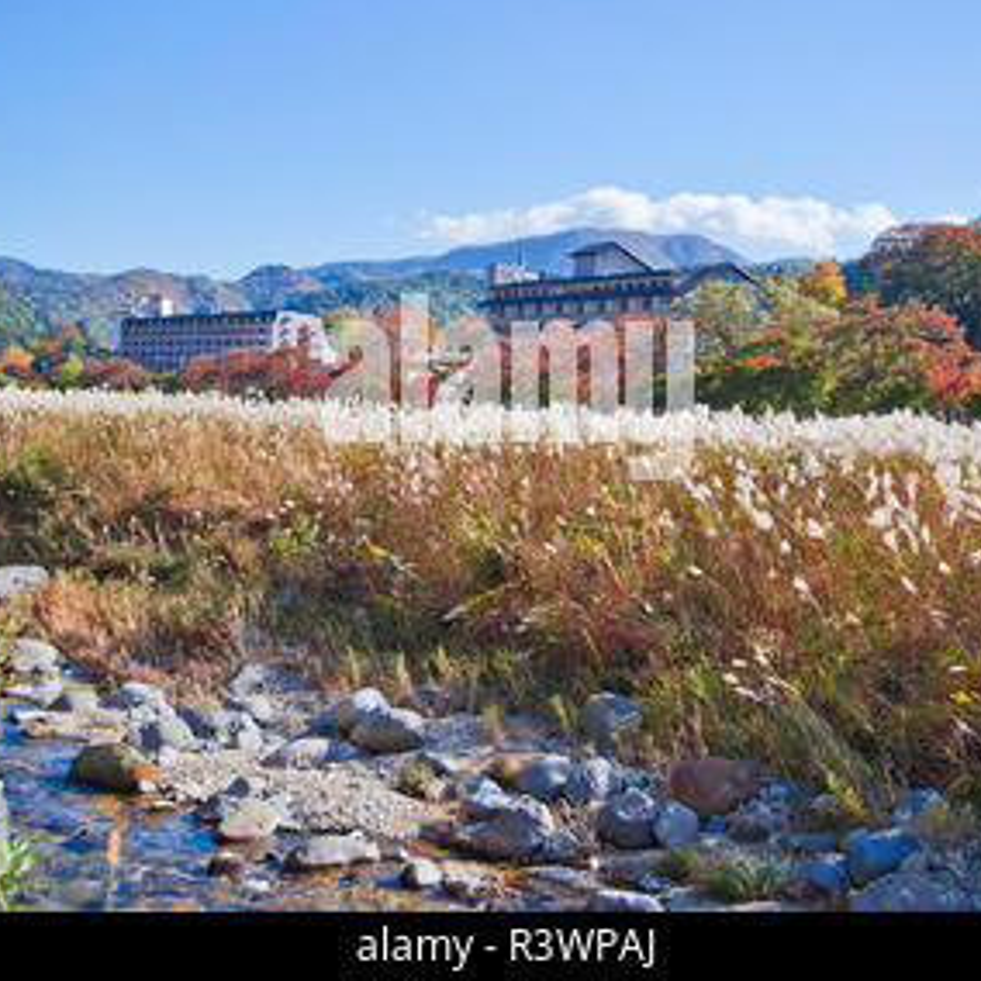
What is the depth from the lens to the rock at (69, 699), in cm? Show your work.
Edge pixels: (46, 702), (99, 705)
Physical size across the view ≈ 34.6 cm
Size in the image = √((99 − 46)² + (705 − 702)²) = 53 px
Focal length ≈ 1000 px
Depth = focal length × physical size ÷ size in the image = 1000 × 34.6 ÷ 53 = 652.8 cm
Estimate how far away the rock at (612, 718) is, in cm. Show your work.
Edge pixels: (581, 718), (643, 718)
Physical size across the view ≈ 33.0 cm
Size in the image = 643 − 581 = 62 px
Depth = focal length × physical size ÷ size in the image = 1000 × 33.0 ÷ 62 = 532.3 cm
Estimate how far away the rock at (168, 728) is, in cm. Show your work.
Edge pixels: (130, 736), (195, 736)
Physical size across the view ≈ 37.4 cm
Size in the image = 195 − 130 = 65 px
Depth = focal length × physical size ÷ size in the image = 1000 × 37.4 ÷ 65 = 575.4 cm
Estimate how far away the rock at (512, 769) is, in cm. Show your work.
Edge pixels: (528, 750), (504, 786)
Physical size across the view ≈ 21.7 cm
Size in the image = √((528 − 504)² + (786 − 750)²) = 43 px
Depth = focal length × physical size ÷ size in the image = 1000 × 21.7 ÷ 43 = 504.7 cm
